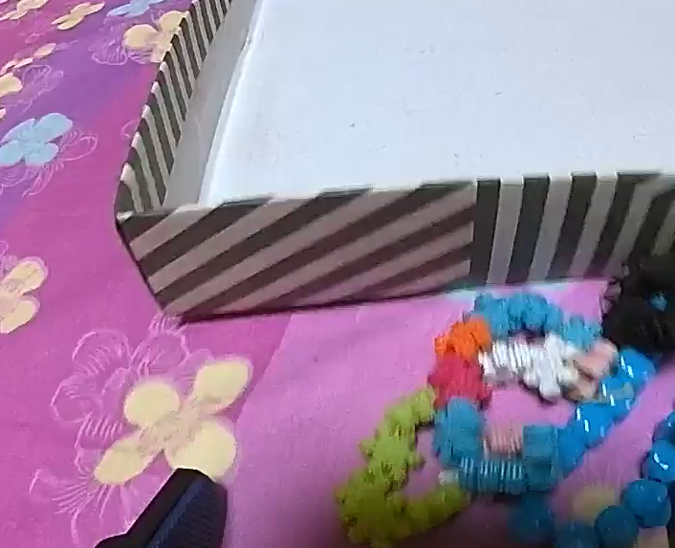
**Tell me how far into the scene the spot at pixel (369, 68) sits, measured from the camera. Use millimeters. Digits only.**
216

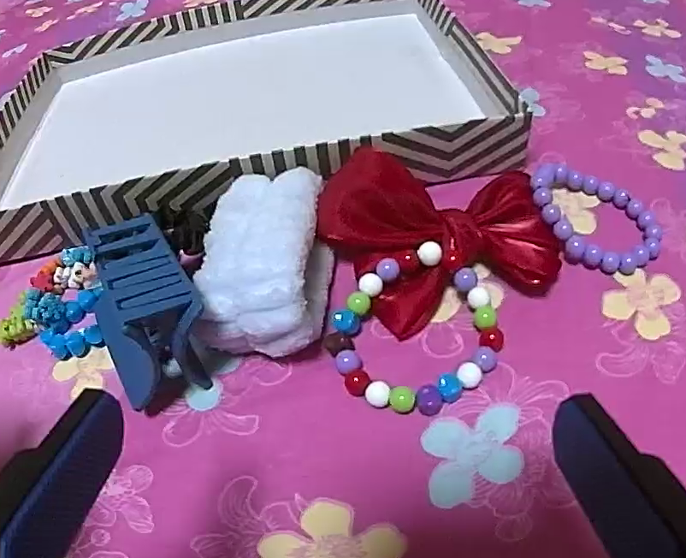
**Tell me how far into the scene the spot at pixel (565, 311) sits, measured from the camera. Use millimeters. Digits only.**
204

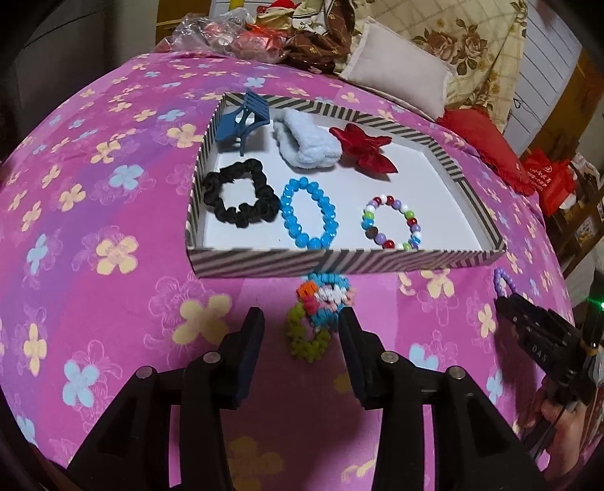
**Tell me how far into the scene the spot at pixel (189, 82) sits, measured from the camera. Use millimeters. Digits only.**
317

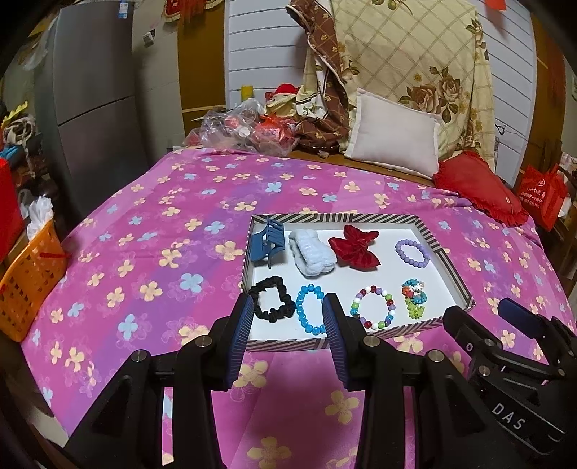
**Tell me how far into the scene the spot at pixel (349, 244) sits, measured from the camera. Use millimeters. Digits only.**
343

